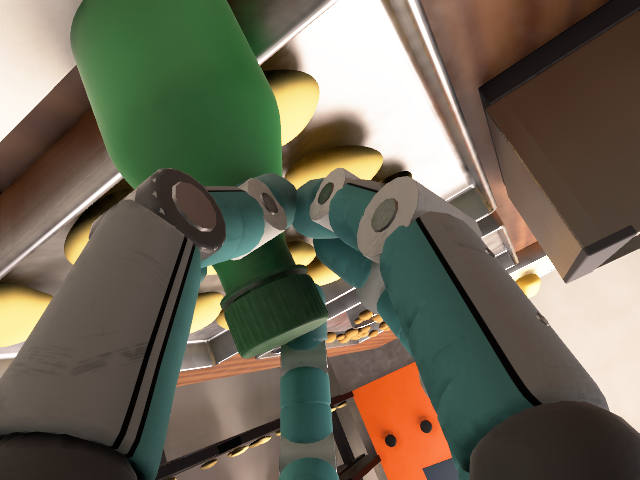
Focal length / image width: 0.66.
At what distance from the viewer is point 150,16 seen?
141 millimetres

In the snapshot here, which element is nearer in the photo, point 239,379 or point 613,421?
point 613,421

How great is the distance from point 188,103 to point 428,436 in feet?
8.992

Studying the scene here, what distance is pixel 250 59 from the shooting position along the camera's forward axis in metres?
0.155

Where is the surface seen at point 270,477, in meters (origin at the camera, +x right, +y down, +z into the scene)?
(-0.304, 1.457, 2.630)

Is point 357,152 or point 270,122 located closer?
point 270,122

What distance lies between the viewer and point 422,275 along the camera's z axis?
0.065 meters

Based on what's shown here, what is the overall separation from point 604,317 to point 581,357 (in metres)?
0.315

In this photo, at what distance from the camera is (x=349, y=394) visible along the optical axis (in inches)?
106.49

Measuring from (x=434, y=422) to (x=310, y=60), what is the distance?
260.8 cm

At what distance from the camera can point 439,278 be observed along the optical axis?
0.205 feet

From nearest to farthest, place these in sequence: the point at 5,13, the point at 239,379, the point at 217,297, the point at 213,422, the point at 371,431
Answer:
the point at 5,13
the point at 217,297
the point at 213,422
the point at 371,431
the point at 239,379

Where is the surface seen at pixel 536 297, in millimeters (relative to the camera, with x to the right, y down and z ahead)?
(1584, 421, 3136)

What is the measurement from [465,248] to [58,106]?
25.8cm

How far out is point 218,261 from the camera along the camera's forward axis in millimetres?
93

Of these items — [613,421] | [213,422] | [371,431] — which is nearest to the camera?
[613,421]

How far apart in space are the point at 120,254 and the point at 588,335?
11.529ft

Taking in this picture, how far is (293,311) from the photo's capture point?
130 mm

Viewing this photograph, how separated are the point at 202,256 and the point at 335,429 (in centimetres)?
308.8

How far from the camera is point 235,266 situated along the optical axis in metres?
0.138

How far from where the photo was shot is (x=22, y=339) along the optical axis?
388 millimetres

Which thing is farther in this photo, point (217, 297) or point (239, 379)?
point (239, 379)

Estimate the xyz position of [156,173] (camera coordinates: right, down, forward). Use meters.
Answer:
(-0.029, -0.012, 0.075)
